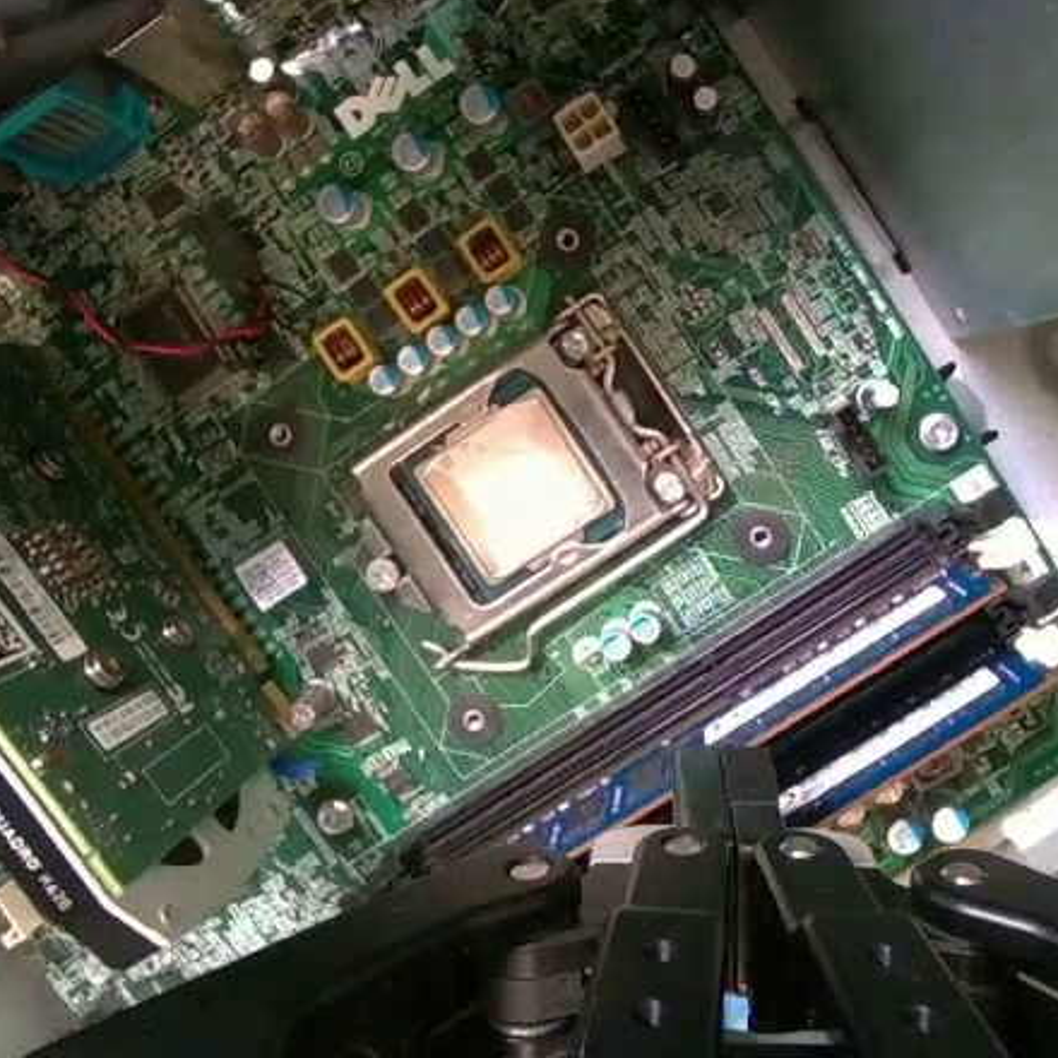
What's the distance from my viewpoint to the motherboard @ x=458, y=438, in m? 0.200 meters
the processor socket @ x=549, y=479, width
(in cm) 6.8 centimeters
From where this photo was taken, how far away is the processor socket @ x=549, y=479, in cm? 19.9 centimeters
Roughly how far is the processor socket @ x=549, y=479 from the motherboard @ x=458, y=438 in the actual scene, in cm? 2.1 centimeters
